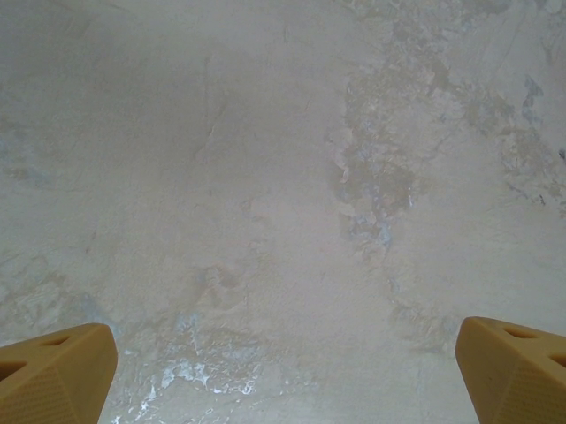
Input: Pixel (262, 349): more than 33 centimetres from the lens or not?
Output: No
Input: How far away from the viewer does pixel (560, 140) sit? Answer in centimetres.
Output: 40 centimetres
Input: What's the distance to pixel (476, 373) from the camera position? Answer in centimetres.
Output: 9 centimetres
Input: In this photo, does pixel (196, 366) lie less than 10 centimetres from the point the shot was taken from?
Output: No
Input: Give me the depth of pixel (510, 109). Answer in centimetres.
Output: 38 centimetres
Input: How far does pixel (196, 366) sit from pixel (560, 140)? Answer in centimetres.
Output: 46 centimetres
